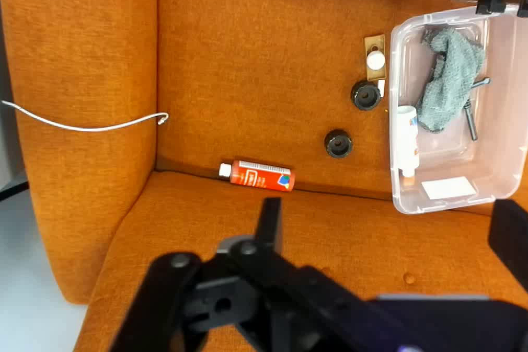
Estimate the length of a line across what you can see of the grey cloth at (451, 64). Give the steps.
Real size ≈ 19.9 cm
Opposite edges: (446, 125), (455, 29)
Apparent size = √((455 − 446)² + (125 − 29)²) = 96 px
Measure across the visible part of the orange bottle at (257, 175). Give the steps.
Real size ≈ 17.4 cm
Opposite edges: (220, 169), (294, 181)
Apparent size = √((294 − 220)² + (181 − 169)²) = 75 px
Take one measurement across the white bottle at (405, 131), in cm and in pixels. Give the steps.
Real size ≈ 15.1 cm
Opposite edges: (404, 105), (408, 177)
Apparent size = √((408 − 404)² + (177 − 105)²) = 72 px
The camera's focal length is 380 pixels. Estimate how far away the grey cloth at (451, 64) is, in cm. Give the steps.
Distance = focal length × real size / apparent size = 380 × 19.9 / 96 = 78.8 cm
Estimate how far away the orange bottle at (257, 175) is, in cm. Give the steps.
Distance = focal length × real size / apparent size = 380 × 17.4 / 75 = 88.2 cm
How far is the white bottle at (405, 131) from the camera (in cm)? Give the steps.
Distance = focal length × real size / apparent size = 380 × 15.1 / 72 = 79.7 cm
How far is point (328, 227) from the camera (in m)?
0.84
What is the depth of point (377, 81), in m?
0.81
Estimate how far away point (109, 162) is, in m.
0.70
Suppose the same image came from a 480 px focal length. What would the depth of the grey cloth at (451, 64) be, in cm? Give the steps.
Distance = focal length × real size / apparent size = 480 × 19.9 / 96 = 99.5 cm
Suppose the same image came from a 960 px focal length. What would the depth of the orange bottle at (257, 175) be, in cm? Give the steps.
Distance = focal length × real size / apparent size = 960 × 17.4 / 75 = 222.7 cm
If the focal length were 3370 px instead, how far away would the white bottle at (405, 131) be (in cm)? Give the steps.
Distance = focal length × real size / apparent size = 3370 × 15.1 / 72 = 706.8 cm
